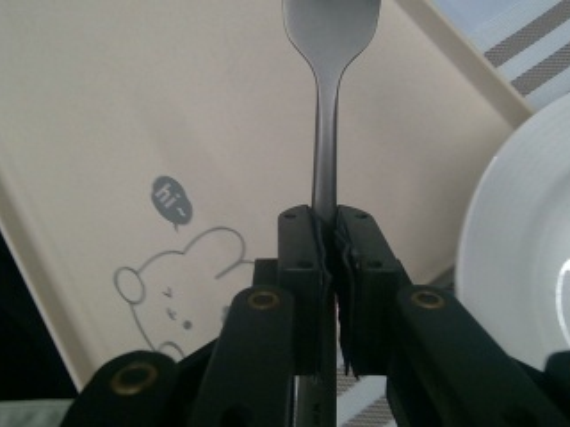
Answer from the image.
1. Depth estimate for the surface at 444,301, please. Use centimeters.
7
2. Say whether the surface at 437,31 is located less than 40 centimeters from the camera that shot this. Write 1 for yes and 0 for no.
1
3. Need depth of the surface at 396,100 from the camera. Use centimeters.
22
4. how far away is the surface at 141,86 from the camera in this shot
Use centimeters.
24
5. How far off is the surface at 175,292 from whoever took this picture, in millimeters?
207
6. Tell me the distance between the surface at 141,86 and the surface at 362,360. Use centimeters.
22
